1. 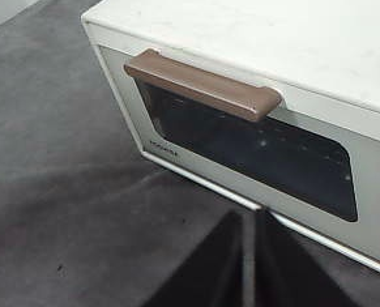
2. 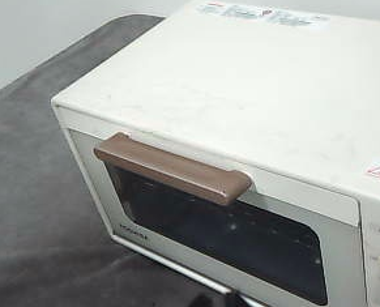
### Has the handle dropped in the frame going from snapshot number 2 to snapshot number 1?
no

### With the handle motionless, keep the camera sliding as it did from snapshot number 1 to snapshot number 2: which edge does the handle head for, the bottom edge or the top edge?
the bottom edge

